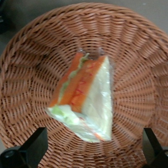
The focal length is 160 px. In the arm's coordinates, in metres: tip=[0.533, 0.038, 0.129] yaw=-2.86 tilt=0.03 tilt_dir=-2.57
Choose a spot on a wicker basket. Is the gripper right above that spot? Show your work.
Wicker basket: at (153, 81)
Spot straight below the gripper: (97, 121)
Error right in the image ≈ 0.093 m
Error up in the image ≈ 0.028 m
Image right, in the arm's axes = (cos(yaw), sin(yaw)) = (cos(-2.86), sin(-2.86)) = (-0.961, -0.278)
Image up, in the arm's axes = (-sin(yaw), cos(yaw)) = (0.278, -0.961)
Move = error right × image right + error up × image up = 0.093 × (-0.961, -0.278) + 0.028 × (0.278, -0.961) = (-0.082, -0.053) m
Goal = tip + move = (0.533, 0.038) + (-0.082, -0.053) = (0.451, -0.015) m
Distance to move = √((-0.082)² + (-0.053)²) = 0.098 m
Lined up (within 0.02 m)? 0.098 ≥ 0.02, so no
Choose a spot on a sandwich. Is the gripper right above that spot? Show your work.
Sandwich: at (85, 97)
Spot straight below the gripper: (97, 121)
Error right in the image ≈ -0.010 m
Error up in the image ≈ 0.032 m
Image right, in the arm's axes = (cos(yaw), sin(yaw)) = (cos(-2.86), sin(-2.86)) = (-0.961, -0.278)
Image up, in the arm's axes = (-sin(yaw), cos(yaw)) = (0.278, -0.961)
Move = error right × image right + error up × image up = -0.010 × (-0.961, -0.278) + 0.032 × (0.278, -0.961) = (0.019, -0.028) m
Goal = tip + move = (0.533, 0.038) + (0.019, -0.028) = (0.552, 0.010) m
Distance to move = √(0.019² + (-0.028)²) = 0.034 m
Lined up (within 0.02 m)? 0.034 ≥ 0.02, so no
